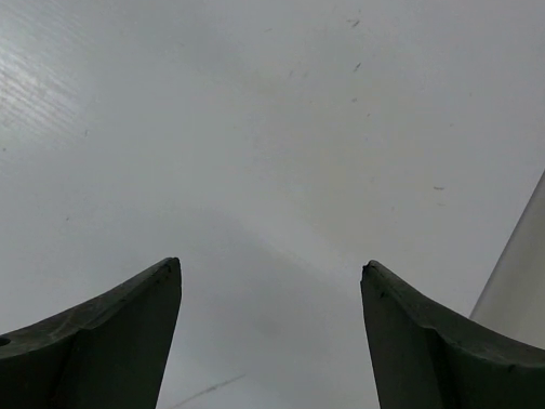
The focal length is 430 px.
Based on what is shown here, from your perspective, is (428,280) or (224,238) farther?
(428,280)

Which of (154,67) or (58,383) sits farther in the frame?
(154,67)

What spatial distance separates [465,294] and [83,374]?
451mm

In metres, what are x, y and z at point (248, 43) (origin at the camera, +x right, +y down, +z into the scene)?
(-0.019, -0.127, 0.339)

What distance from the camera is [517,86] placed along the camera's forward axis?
450 millimetres

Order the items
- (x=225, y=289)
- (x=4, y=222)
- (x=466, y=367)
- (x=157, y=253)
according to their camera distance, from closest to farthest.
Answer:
(x=466, y=367) < (x=4, y=222) < (x=157, y=253) < (x=225, y=289)

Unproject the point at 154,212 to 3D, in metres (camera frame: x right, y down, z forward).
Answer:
(-0.090, 0.006, 0.325)

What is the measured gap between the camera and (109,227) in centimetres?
31.5

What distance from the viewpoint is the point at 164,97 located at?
12.61 inches

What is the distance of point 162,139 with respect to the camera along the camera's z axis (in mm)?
322

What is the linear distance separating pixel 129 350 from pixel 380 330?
0.217 ft

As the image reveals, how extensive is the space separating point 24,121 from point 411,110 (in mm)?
321

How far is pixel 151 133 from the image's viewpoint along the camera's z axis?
1.048 ft

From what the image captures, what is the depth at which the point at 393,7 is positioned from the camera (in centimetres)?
38.4

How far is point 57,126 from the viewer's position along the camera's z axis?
0.30 metres

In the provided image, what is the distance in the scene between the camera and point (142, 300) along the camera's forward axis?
0.366 feet

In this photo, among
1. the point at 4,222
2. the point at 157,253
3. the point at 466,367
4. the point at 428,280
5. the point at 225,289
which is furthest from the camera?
the point at 428,280

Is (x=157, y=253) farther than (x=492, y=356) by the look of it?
Yes

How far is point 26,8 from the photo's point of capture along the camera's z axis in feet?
0.93

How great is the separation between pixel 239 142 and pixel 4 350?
0.924ft

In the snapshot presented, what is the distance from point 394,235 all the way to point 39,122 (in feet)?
1.02

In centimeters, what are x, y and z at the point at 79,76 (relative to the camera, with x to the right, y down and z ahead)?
(-13.3, -8.8, 29.8)

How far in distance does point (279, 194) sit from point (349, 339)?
15.9cm
